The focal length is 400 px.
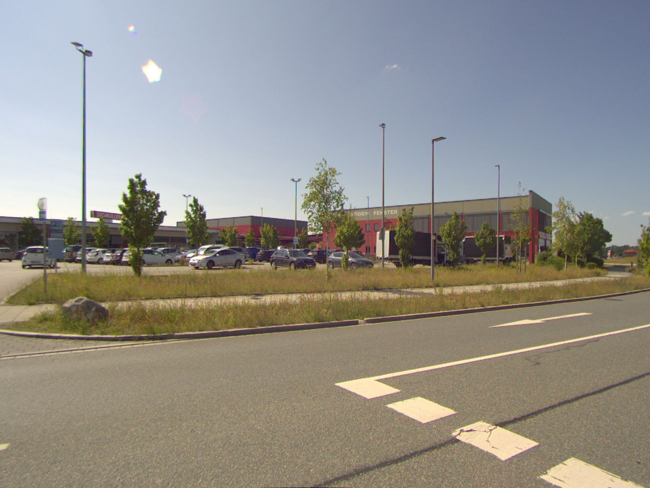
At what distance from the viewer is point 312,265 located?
26342mm

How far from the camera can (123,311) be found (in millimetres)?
7883

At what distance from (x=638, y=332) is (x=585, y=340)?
5.68 ft

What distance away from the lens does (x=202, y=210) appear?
35802mm

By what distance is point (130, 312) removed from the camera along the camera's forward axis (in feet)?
29.3

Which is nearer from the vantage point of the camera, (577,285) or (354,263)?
(577,285)

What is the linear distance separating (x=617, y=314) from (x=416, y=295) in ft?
18.3

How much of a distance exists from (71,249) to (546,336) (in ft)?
149

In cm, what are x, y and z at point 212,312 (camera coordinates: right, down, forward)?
(-278, 162, 976)

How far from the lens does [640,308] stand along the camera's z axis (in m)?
12.2

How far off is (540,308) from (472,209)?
69252 millimetres

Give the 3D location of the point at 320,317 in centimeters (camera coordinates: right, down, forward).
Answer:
(-11, 163, 924)

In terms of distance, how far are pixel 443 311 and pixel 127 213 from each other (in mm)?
15456

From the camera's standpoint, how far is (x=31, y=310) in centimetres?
878

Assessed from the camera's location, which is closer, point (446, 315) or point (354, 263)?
point (446, 315)

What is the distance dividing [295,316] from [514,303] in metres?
8.26

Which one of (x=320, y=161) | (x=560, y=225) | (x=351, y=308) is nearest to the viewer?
(x=351, y=308)

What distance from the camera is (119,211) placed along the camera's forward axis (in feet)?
63.1

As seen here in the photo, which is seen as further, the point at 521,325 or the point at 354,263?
the point at 354,263

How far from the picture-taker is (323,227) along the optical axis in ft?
60.1

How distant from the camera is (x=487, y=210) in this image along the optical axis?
7604 cm

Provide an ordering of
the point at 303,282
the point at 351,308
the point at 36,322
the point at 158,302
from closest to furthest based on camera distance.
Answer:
the point at 36,322, the point at 351,308, the point at 158,302, the point at 303,282

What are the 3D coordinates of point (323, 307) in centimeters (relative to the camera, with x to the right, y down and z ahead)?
(-5, 147, 960)
